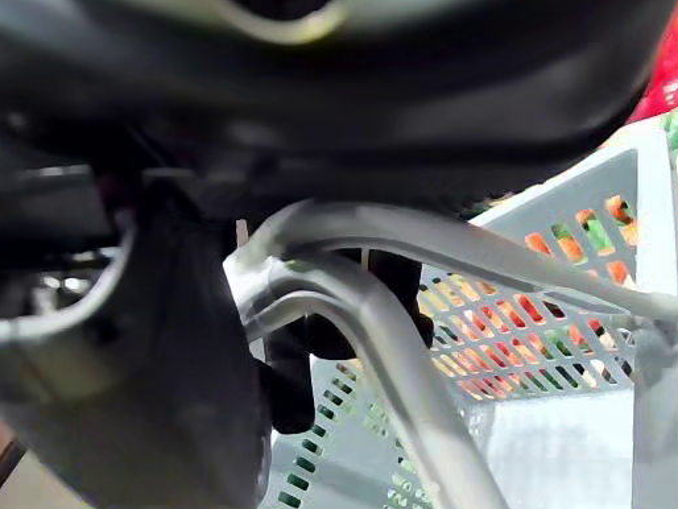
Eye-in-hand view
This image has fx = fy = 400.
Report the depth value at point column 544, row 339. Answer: Close to 11.1 in.
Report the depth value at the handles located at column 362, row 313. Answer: Close to 2.6 in.
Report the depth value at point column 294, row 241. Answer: Close to 2.8 in.
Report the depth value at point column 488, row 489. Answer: Close to 2.7 in.
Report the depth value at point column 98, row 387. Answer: Close to 2.0 in.
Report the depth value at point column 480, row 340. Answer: Close to 12.1 in.
